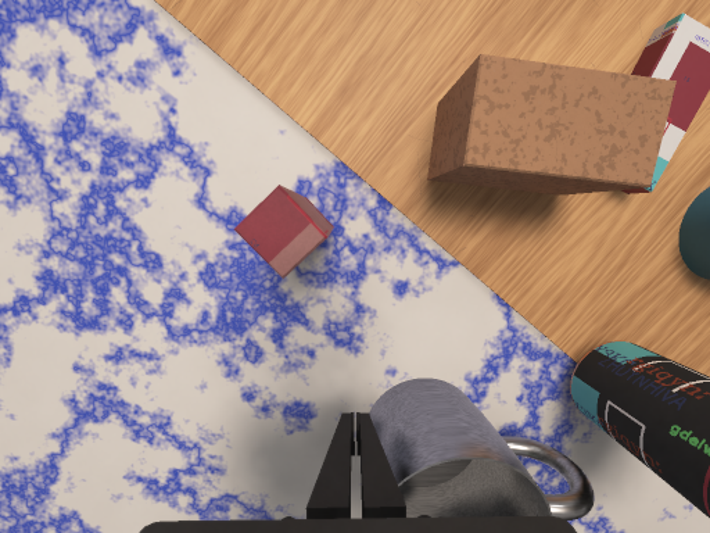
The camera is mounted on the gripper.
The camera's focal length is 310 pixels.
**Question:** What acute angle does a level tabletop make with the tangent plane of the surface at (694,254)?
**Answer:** 90°

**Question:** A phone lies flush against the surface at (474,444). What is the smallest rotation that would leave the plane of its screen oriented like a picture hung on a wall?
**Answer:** 0°

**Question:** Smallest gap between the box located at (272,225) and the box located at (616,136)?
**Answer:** 5.7 centimetres

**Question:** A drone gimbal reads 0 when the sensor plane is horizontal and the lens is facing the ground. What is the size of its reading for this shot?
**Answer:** 10°

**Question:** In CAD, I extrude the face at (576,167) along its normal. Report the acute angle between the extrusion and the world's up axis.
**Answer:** 0°

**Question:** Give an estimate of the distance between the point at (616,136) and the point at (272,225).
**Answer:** 13.3 centimetres

